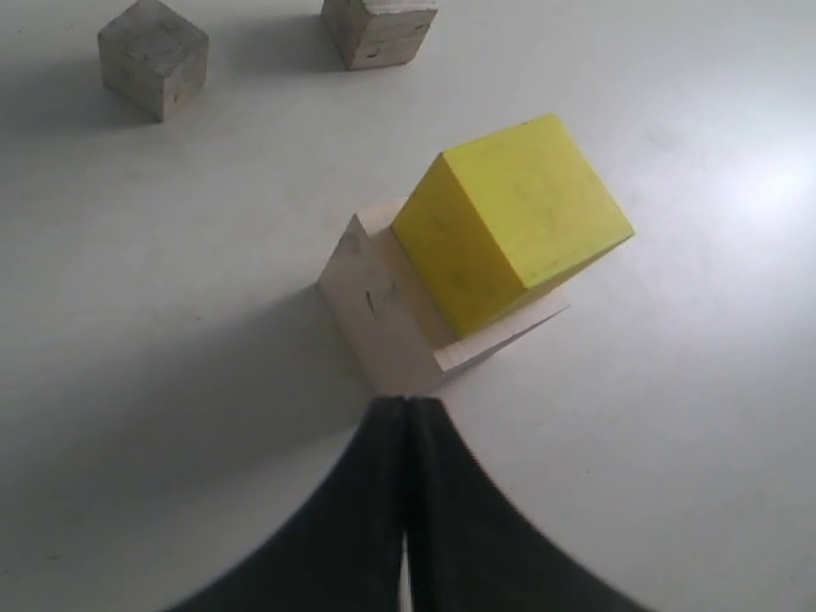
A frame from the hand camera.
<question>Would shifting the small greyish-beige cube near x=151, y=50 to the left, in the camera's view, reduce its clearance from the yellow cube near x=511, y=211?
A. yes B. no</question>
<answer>B</answer>
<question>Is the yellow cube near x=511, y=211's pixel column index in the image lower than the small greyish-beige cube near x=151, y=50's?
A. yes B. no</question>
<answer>B</answer>
